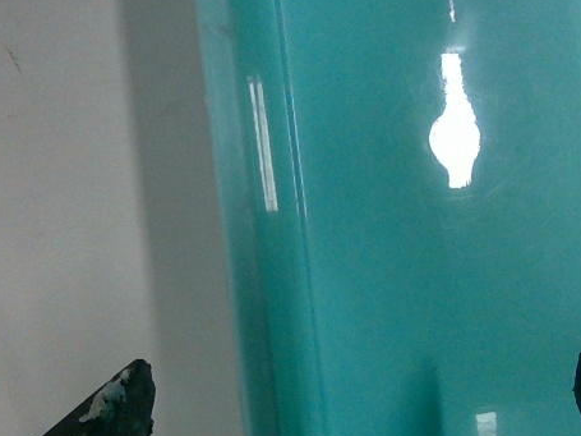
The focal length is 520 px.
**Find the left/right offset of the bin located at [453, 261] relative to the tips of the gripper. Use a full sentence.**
The side offset from the fingertips to the bin located at [453, 261] works out to 31 mm to the right.

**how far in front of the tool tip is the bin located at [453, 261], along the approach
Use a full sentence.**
Only counting the approach direction, the bin located at [453, 261] is forward of the fingertip plane by 61 mm.

